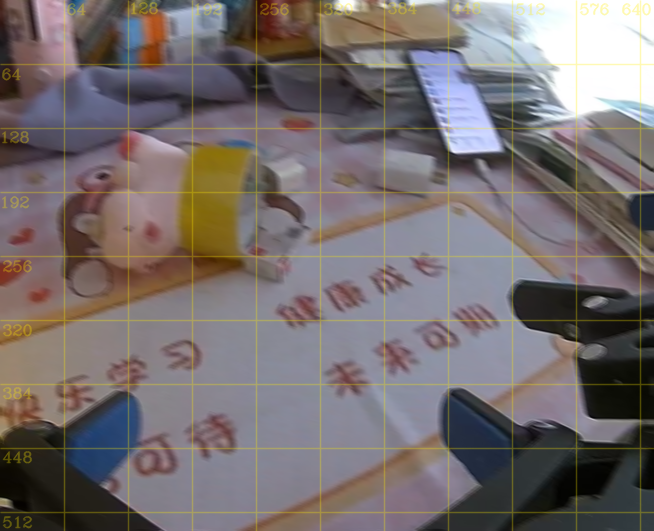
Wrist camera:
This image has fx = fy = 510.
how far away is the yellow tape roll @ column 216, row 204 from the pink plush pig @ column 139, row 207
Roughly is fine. 0.06 m
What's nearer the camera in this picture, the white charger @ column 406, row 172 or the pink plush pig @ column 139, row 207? The pink plush pig
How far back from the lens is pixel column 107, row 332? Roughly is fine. 0.32 m
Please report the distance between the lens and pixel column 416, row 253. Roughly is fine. 0.40 m
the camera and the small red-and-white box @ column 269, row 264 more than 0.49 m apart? No
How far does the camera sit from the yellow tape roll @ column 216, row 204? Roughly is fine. 0.33 m
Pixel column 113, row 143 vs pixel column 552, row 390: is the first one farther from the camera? Yes
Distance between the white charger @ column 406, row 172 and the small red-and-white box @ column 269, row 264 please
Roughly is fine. 0.17 m
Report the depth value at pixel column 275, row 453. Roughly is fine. 0.26 m
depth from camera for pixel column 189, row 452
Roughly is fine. 0.26 m
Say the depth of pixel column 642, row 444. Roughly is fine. 0.08 m
